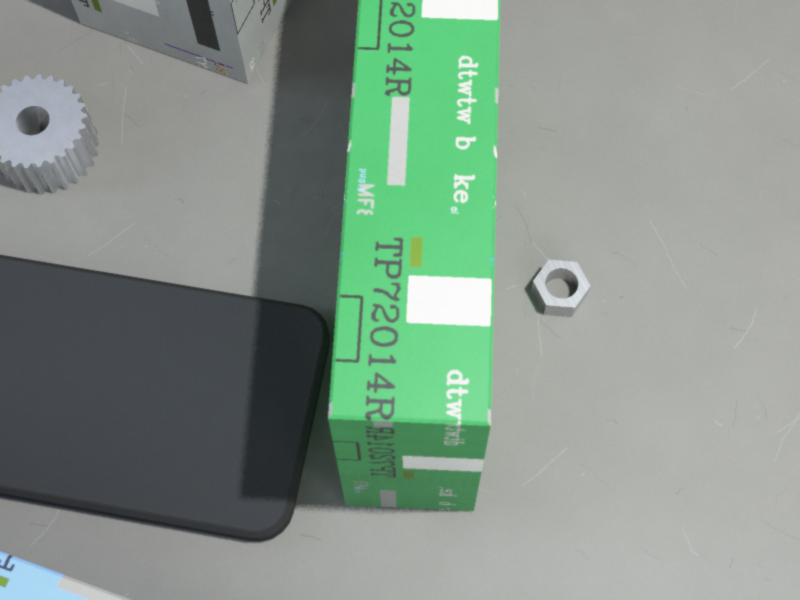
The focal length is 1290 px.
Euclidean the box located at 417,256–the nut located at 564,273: 11 cm
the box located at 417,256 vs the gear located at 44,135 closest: The box
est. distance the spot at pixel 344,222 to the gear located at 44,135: 14 cm
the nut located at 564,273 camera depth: 42 cm
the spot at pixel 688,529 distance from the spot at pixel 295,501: 12 cm
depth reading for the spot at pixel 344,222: 33 cm
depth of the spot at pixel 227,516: 39 cm
